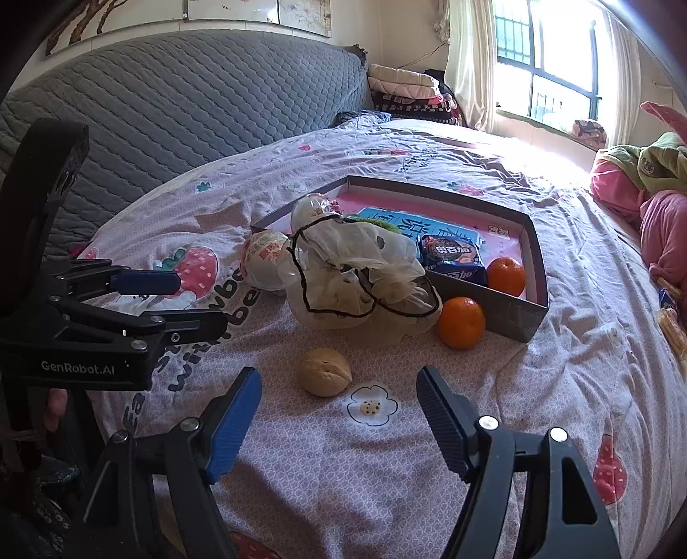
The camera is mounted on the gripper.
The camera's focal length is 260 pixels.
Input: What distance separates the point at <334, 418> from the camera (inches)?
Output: 6.0 inches or so.
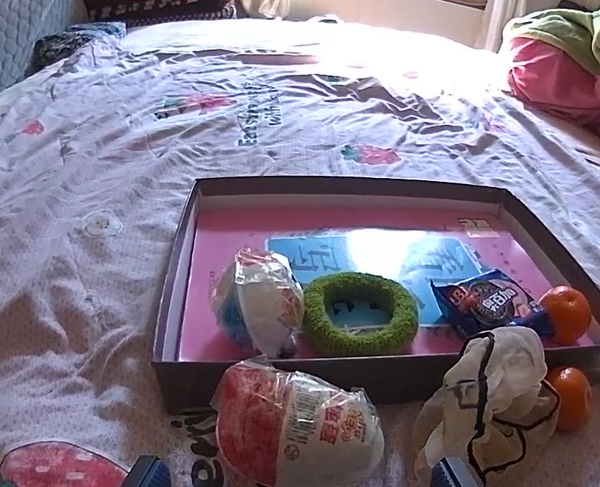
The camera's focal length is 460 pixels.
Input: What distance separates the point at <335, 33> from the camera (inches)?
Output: 53.7 inches or so.
